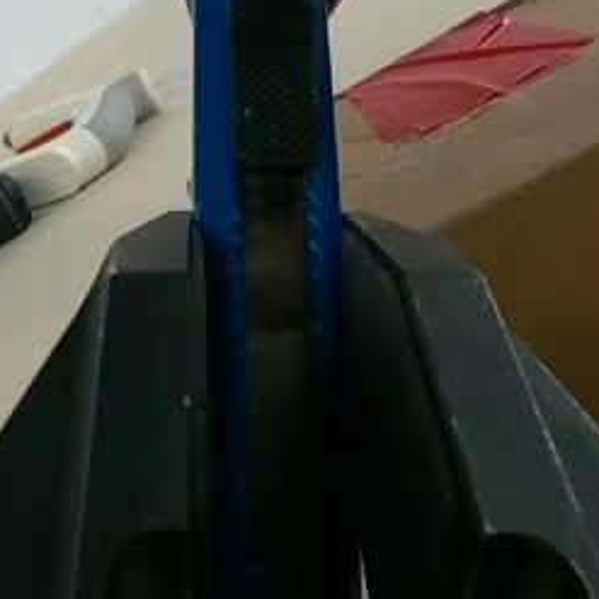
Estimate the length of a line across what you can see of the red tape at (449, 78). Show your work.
True size ≈ 4.8 cm
Edges: (366, 125), (544, 26)
Size in the image = √((544 - 366)² + (125 - 26)²) = 204 px
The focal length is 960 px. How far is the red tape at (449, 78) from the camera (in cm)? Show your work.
Depth = focal length · true size / size in the image = 960 · 4.8 / 204 = 22.6 cm
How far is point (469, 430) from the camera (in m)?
0.062
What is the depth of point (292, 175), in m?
0.090
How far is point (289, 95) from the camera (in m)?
0.094
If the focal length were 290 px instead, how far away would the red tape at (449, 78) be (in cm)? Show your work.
Depth = focal length · true size / size in the image = 290 · 4.8 / 204 = 6.8 cm
